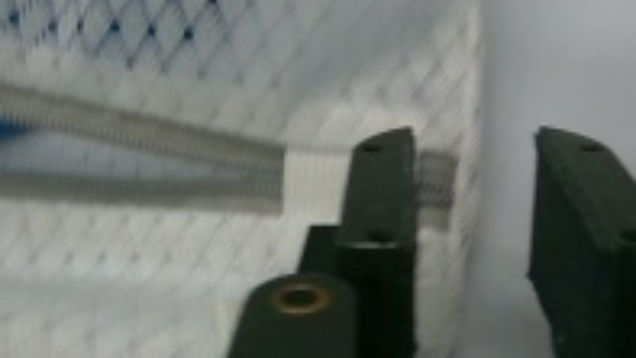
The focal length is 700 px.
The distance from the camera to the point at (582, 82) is 14 cm.
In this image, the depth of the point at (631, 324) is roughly 7 cm.
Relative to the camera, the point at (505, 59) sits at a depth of 14 cm.
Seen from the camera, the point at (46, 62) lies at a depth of 14 cm.
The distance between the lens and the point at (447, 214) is 11 cm.
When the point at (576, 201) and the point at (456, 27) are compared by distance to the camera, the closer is the point at (576, 201).
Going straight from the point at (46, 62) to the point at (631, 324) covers 11 cm.
